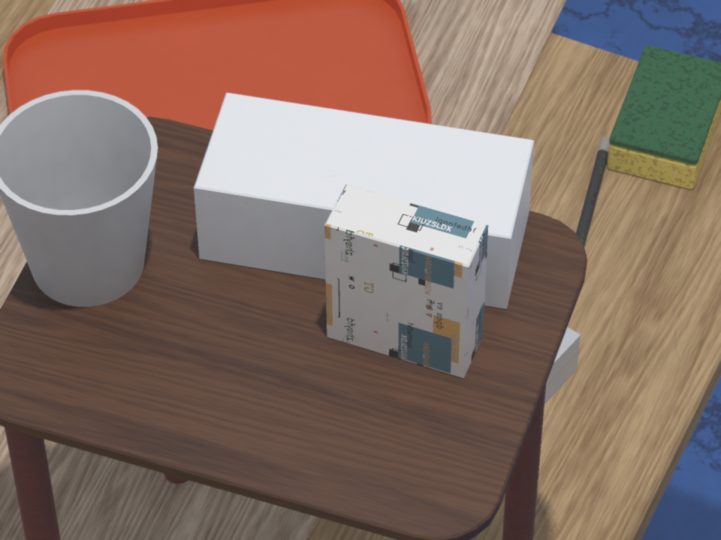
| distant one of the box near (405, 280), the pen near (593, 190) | pen |
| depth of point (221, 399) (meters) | 1.2 |
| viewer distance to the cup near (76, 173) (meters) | 1.3 |
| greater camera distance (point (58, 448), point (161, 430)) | point (58, 448) |
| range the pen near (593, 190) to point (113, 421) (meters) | 0.6 |
